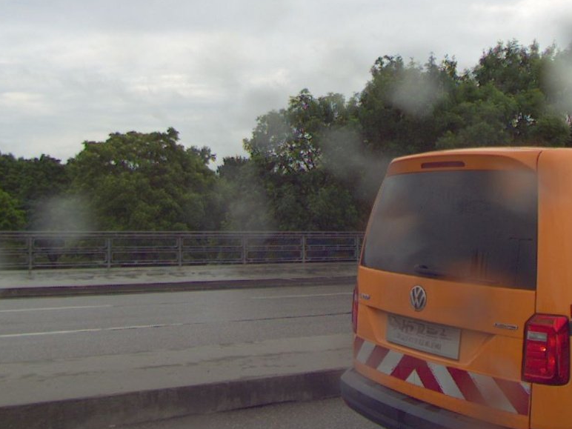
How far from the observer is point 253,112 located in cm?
2997

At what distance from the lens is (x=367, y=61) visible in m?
32.3

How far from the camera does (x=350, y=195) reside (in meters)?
2.80

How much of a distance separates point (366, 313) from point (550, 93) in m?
30.4

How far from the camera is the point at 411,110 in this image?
28730 millimetres

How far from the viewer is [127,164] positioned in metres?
72.0

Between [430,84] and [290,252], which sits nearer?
[290,252]

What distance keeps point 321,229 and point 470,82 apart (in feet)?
94.6

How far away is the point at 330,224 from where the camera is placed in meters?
2.77

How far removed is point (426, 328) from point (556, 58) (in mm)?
29812

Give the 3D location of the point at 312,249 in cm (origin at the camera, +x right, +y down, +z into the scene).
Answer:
(10, 13, 272)

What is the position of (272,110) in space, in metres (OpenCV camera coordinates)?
(-0.57, -4.04, 29.33)

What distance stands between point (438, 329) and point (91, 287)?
1499 centimetres

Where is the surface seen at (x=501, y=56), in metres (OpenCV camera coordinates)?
(10.30, -7.27, 34.96)

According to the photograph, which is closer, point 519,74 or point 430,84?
point 430,84

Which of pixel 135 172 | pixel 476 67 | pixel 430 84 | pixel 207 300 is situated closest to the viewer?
pixel 207 300

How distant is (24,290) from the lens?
16135 mm

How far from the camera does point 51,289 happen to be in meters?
16.4

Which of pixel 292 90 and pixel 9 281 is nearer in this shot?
pixel 9 281

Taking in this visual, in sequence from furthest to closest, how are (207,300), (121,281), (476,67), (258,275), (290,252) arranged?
(476,67), (121,281), (207,300), (258,275), (290,252)

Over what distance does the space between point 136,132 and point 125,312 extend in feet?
183

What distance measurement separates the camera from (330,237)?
2754mm

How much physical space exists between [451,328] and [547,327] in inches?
17.6
